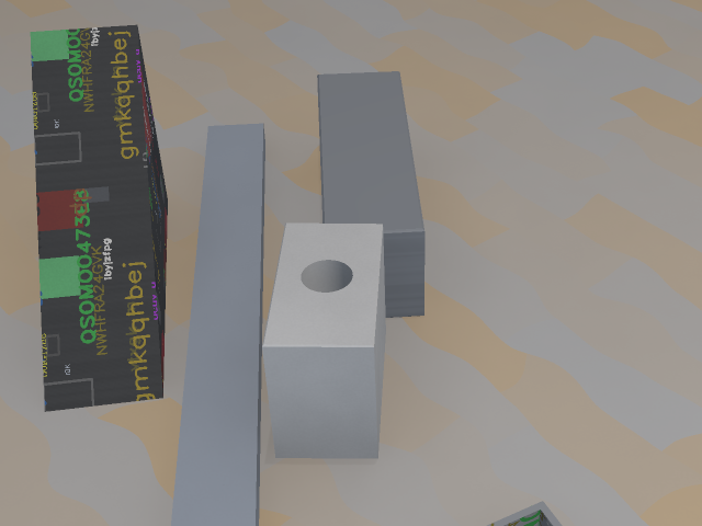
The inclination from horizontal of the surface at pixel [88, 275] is 34 deg.
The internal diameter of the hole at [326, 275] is 1.7 centimetres.
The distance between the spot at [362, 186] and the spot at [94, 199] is 9.9 centimetres.
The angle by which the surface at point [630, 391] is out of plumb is 90 deg.
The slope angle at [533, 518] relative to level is 89 deg.
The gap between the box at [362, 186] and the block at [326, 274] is 0.5 centimetres.
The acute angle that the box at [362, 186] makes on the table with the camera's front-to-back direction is 1 deg.
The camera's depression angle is 38 deg.
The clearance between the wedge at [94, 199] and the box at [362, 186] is 6.1 centimetres.
